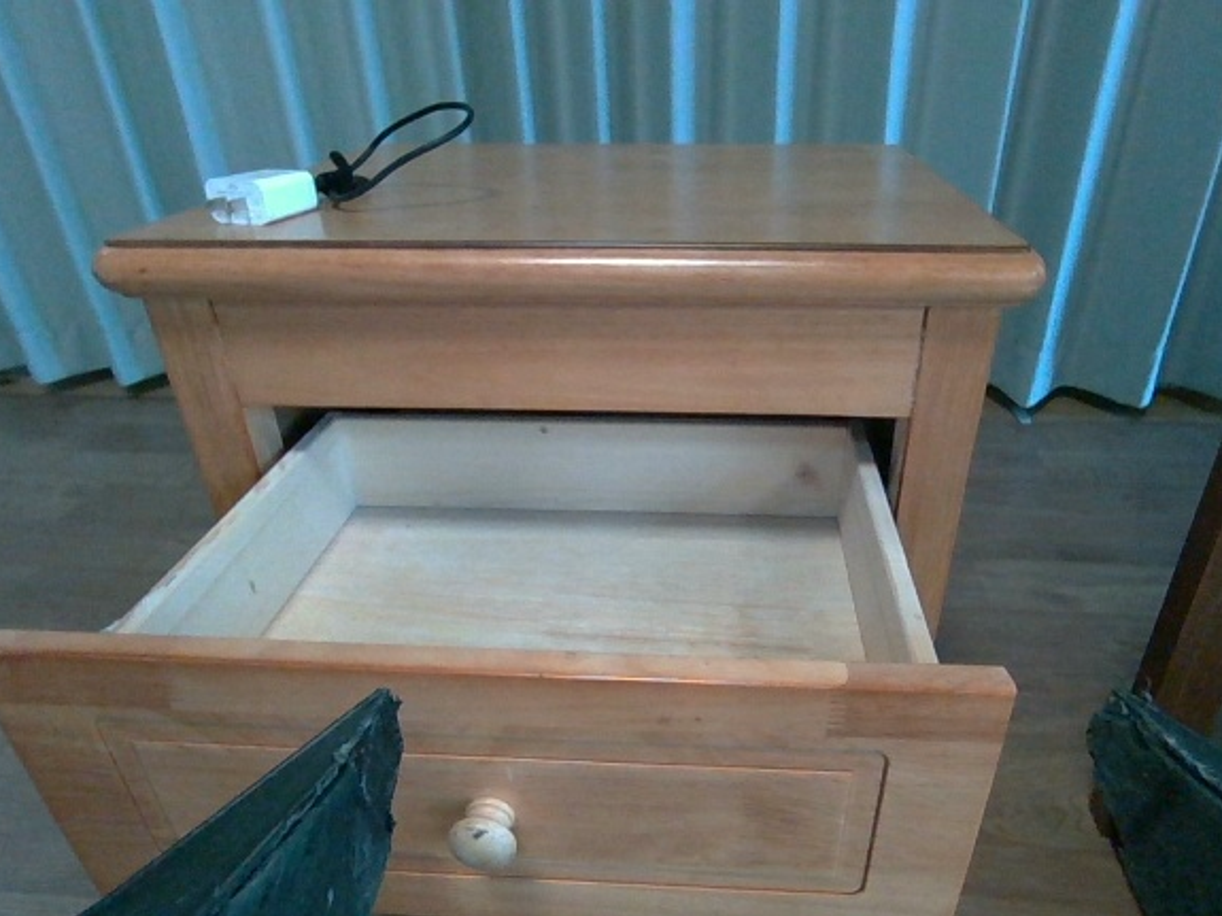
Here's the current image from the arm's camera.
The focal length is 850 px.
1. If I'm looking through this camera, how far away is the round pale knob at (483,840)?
approx. 30.5 centimeters
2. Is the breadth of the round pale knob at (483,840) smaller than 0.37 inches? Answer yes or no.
no
